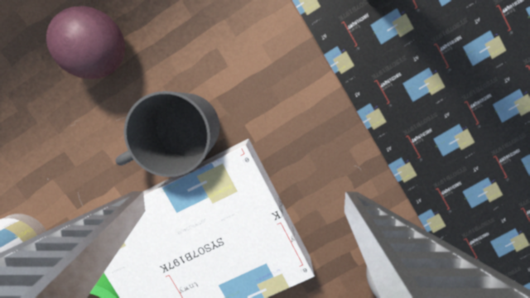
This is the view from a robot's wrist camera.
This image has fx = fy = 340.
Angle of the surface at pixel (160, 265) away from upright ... 90 deg
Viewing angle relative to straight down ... 10 deg
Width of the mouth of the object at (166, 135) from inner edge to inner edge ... 72 millimeters
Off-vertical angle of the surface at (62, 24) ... 65 deg
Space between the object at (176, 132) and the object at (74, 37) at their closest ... 48 millimeters
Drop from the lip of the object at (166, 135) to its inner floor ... 70 millimeters
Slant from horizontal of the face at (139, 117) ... 88 deg
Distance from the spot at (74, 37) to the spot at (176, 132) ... 129 millimeters
